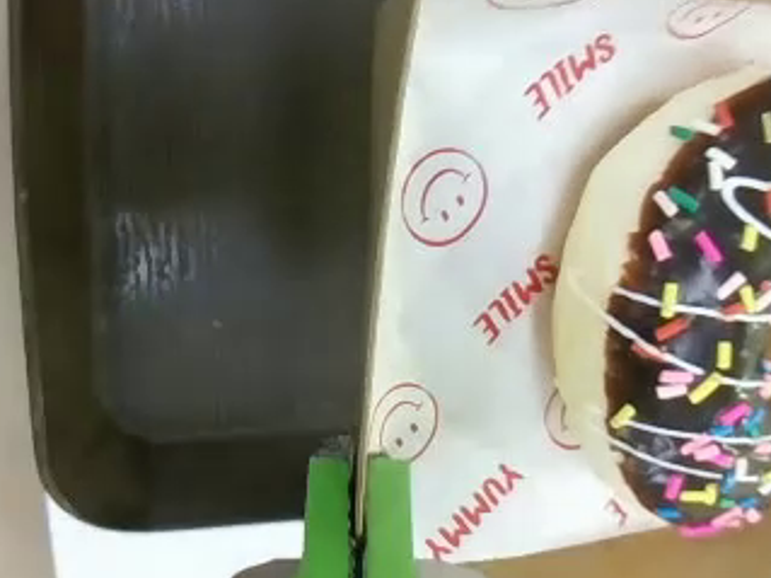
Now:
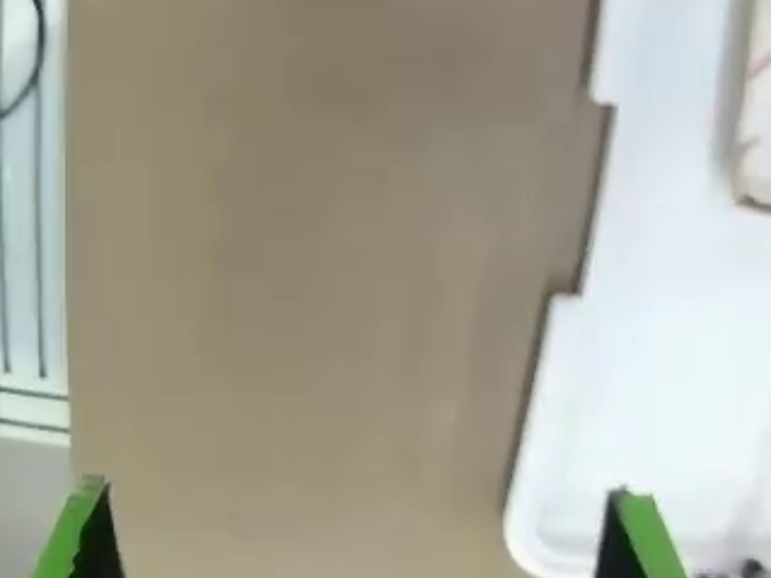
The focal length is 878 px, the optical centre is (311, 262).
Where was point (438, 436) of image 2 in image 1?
out of view
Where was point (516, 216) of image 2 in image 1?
[1, 384]
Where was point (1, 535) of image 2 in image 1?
out of view
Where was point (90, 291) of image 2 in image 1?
out of view
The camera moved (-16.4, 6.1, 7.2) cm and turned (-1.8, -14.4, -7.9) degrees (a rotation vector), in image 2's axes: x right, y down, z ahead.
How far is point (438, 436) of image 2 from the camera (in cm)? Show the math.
Same point in image 1: out of view, so can't triangulate
Estimated depth: about 48.5 cm
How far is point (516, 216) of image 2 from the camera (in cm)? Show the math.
Same point in image 1: (1, 384)
Lens distortion: too large to triangulate
Estimated depth: about 43.7 cm
